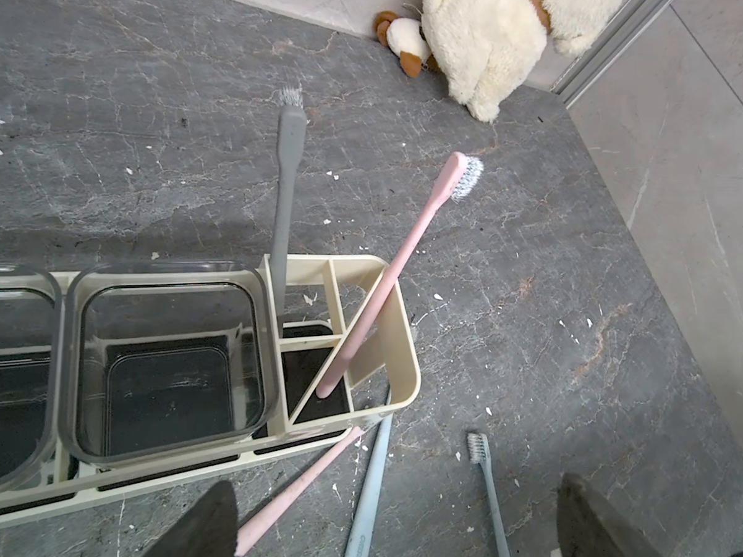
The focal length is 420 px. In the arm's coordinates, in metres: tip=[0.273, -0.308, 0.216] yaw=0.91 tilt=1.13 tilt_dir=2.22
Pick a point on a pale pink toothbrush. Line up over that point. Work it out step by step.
Pale pink toothbrush: at (266, 517)
Where the gripper would land: (240, 546)
Error right in the image ≈ 0.012 m
Error up in the image ≈ 0.014 m
Image right, in the arm's axes = (cos(yaw), sin(yaw)) = (cos(0.91), sin(0.91)) = (0.614, 0.790)
Image up, in the arm's axes = (-sin(yaw), cos(yaw)) = (-0.790, 0.614)
Move = error right × image right + error up × image up = 0.012 × (0.614, 0.790) + 0.014 × (-0.790, 0.614) = (-0.004, 0.018) m
New position = tip + move = (0.273, -0.308) + (-0.004, 0.018) = (0.269, -0.290) m
Length of the move = √((-0.004)² + 0.018²) = 0.018 m
Lined up before the move (within 0.02 m)? 0.018 < 0.02, so yes
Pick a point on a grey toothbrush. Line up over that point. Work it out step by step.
Grey toothbrush: at (476, 440)
Where the gripper would land: (240, 546)
Error right in the image ≈ 0.174 m
Error up in the image ≈ 0.072 m
Image right, in the arm's axes = (cos(yaw), sin(yaw)) = (cos(0.91), sin(0.91)) = (0.614, 0.790)
Image up, in the arm's axes = (-sin(yaw), cos(yaw)) = (-0.790, 0.614)
Move = error right × image right + error up × image up = 0.174 × (0.614, 0.790) + 0.072 × (-0.790, 0.614) = (0.050, 0.182) m
New position = tip + move = (0.273, -0.308) + (0.050, 0.182) = (0.323, -0.126) m
Length of the move = √(0.050² + 0.182²) = 0.189 m
Lined up before the move (within 0.02 m)? 0.189 ≥ 0.02, so no
